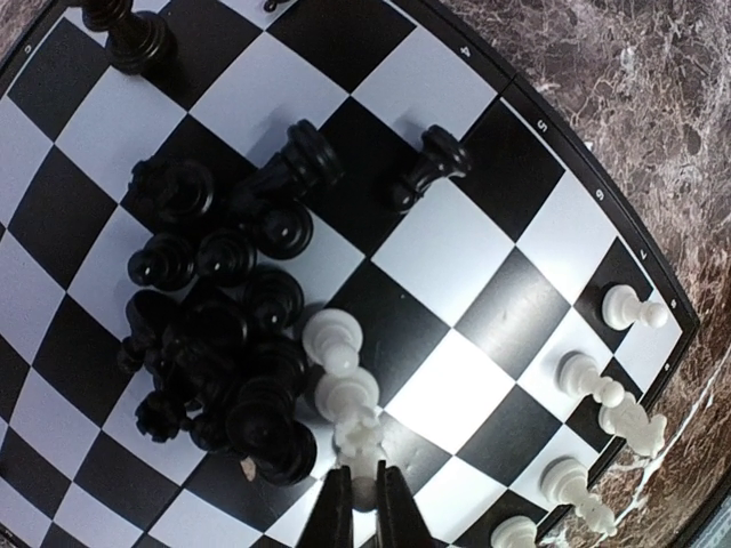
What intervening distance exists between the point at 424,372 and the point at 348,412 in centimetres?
3.3

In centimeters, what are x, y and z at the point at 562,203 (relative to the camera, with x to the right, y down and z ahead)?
(6.6, -2.3, 11.2)

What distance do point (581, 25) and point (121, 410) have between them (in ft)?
0.732

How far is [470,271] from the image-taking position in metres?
0.110

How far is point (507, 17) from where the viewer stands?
118mm

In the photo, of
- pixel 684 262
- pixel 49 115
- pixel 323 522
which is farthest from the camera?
pixel 684 262

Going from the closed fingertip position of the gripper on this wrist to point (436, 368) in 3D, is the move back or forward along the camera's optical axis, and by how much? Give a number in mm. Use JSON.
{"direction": "forward", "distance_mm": 20}

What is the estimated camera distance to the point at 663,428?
10.1 cm

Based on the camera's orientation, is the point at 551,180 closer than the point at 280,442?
No

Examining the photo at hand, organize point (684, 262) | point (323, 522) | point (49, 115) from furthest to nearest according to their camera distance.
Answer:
point (684, 262), point (49, 115), point (323, 522)

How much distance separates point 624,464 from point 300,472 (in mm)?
173

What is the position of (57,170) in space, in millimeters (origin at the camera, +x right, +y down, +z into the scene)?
(-88, -31, 90)

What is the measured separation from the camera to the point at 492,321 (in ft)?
0.372

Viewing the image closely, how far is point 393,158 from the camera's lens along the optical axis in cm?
10.3

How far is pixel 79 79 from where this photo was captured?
0.087 metres

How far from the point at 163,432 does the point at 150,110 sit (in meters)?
0.084

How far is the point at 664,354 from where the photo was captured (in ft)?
0.419

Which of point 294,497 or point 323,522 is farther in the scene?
point 294,497

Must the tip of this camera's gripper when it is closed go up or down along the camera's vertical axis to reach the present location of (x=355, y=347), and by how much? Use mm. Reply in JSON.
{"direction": "up", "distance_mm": 35}

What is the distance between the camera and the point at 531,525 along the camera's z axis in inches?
4.78

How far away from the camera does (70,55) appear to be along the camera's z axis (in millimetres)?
85

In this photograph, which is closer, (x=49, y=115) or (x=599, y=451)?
(x=49, y=115)

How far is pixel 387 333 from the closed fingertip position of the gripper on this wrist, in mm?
42

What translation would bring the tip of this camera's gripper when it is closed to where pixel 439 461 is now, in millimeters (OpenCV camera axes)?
(25, 7, 25)

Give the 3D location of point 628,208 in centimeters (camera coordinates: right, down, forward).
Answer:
(9.8, -2.4, 11.6)

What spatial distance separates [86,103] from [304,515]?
147mm

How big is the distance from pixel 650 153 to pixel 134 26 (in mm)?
196
